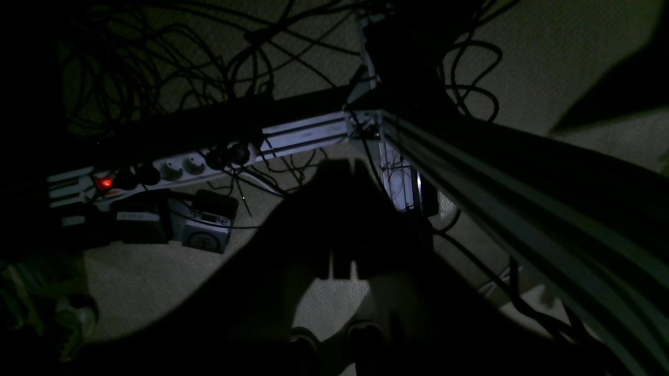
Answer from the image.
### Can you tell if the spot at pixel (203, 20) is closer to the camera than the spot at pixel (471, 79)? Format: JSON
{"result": true}

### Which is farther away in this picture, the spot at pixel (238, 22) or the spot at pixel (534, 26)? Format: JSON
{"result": "spot at pixel (534, 26)"}

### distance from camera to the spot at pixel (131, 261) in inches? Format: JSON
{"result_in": 27.8}

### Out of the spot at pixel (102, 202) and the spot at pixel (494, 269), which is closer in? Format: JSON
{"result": "spot at pixel (102, 202)"}

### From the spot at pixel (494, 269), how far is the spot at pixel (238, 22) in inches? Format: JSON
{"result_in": 35.5}

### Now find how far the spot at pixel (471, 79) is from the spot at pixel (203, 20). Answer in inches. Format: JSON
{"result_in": 22.1}

